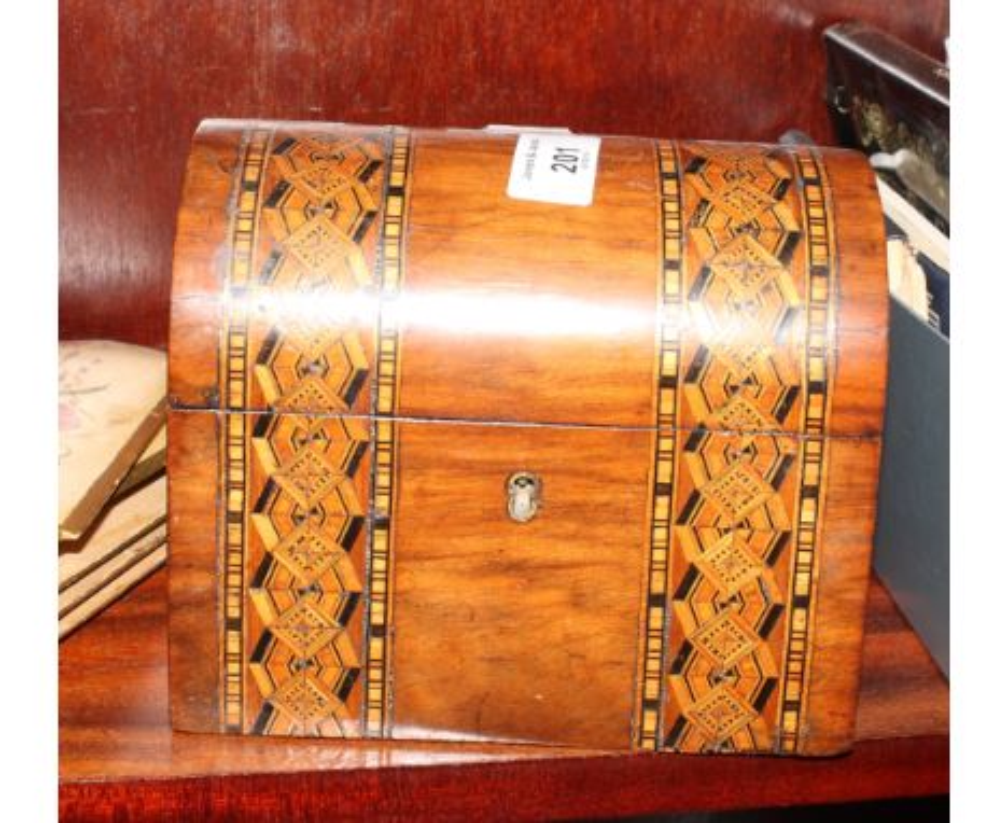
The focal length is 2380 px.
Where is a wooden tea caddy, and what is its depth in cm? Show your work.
Location: (524, 438)
Edges: (175, 419), (873, 464)
Span in pixels = √((873 - 175)² + (464 - 419)²) = 699 px
Actual span ≈ 22.0 cm
Depth = focal length · actual span / span in pixels = 2380 · 22.0 / 699 = 74.9 cm
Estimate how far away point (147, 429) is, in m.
0.86
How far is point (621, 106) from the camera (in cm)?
91.8
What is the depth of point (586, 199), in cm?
75.5
